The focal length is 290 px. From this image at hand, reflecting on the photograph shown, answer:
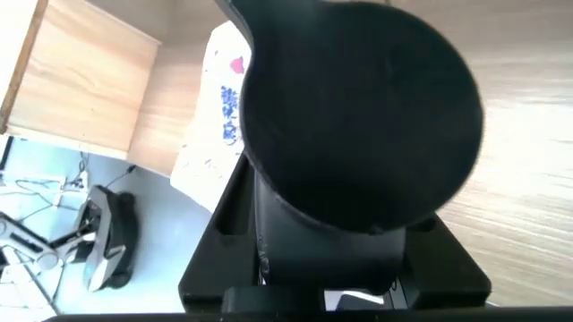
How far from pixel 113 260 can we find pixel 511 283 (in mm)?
1917

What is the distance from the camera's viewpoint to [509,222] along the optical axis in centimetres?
29.0

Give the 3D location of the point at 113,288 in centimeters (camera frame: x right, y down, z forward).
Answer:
(-107.9, 80.0, 181.3)

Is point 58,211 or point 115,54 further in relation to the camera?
point 58,211

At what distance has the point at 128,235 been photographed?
1.804 m

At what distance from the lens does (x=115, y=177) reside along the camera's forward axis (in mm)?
2126

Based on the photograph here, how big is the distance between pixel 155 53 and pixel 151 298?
4.689ft

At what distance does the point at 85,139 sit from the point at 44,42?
0.221m

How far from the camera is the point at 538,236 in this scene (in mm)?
276

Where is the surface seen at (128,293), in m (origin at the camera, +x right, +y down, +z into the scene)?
(-0.960, 0.813, 1.770)

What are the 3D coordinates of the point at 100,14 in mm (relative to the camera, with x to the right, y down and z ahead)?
(-430, -339, 673)

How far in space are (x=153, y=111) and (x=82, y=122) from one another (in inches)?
6.27

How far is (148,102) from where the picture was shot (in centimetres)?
76.6

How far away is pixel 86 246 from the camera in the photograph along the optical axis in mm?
1775

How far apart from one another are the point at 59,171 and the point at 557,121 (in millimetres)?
3152

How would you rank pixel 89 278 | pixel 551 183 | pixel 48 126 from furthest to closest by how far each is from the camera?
pixel 89 278
pixel 48 126
pixel 551 183

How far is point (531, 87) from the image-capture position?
30.2 centimetres

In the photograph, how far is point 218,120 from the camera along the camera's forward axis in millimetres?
491

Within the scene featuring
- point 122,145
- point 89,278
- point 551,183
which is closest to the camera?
point 551,183

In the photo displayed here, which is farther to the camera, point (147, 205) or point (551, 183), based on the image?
point (147, 205)

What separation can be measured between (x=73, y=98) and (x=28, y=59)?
10.6 cm

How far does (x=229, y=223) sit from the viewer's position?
87 mm

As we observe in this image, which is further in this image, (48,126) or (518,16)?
(48,126)
